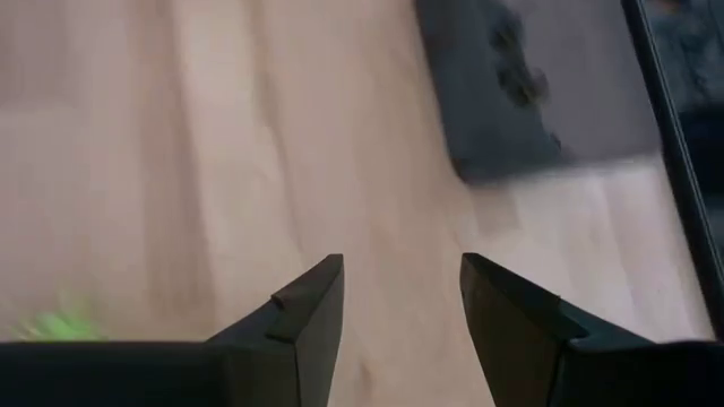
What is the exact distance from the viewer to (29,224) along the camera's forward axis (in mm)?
162

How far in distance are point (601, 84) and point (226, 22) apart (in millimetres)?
285

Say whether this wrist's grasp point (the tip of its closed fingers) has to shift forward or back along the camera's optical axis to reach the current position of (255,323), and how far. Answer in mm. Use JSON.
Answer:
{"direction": "back", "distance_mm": 44}

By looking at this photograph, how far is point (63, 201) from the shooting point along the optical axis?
0.169 m

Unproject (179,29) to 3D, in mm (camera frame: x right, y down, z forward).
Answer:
(-104, -100, 207)

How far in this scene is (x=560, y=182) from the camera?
0.348 m

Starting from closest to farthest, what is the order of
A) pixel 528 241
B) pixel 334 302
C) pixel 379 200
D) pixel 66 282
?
pixel 334 302
pixel 66 282
pixel 379 200
pixel 528 241

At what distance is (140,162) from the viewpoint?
18.7 centimetres

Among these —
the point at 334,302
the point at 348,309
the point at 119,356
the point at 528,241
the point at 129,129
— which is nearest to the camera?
the point at 119,356

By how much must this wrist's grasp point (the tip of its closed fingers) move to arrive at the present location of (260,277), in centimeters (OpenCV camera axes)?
(-6.7, 2.1, 9.5)

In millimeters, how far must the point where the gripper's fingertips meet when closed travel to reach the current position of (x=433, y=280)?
159

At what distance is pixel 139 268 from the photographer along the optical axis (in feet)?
0.586

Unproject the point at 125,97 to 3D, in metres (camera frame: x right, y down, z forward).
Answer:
(-0.123, -0.056, 0.189)

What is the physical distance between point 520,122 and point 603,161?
74 millimetres

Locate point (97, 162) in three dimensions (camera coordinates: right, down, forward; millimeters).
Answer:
(-129, -21, 178)

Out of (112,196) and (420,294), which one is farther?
(420,294)

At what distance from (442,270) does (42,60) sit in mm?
257

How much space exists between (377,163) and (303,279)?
0.579 feet

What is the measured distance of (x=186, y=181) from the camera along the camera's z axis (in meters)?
0.195

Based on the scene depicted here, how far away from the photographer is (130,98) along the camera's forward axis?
0.190 m

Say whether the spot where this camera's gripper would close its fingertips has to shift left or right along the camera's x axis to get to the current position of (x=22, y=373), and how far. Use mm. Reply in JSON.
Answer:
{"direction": "left", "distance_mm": 45}

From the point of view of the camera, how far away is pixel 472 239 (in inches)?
11.13

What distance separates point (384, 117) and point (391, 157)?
3.0cm

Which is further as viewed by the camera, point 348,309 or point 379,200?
point 379,200

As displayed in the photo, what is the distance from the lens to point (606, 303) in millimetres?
348

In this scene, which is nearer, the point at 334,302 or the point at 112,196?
the point at 334,302

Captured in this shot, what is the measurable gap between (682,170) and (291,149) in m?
0.497
